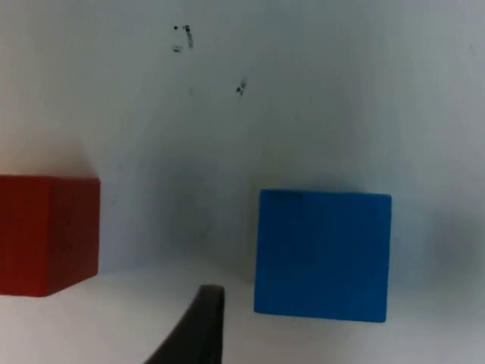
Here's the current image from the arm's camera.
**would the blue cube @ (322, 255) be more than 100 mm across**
No.

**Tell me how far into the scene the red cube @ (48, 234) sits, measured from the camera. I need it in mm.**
Around 188 mm.

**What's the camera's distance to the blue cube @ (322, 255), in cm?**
Around 17.6 cm.

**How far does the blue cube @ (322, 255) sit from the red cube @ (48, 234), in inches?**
Around 4.3 in.

